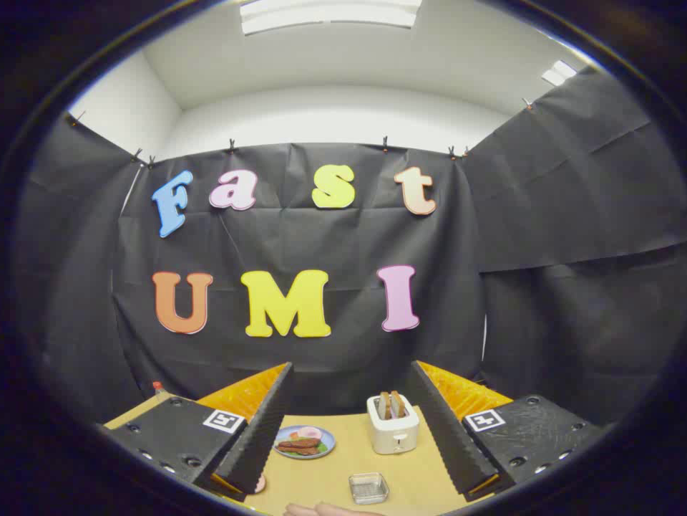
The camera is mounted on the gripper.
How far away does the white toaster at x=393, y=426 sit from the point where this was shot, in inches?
Depth: 16.3 inches.
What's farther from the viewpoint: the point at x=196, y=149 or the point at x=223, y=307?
Probably the point at x=196, y=149.
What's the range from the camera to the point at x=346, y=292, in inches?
The point at x=346, y=292 sits about 35.2 inches away.
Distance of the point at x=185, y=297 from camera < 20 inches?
no
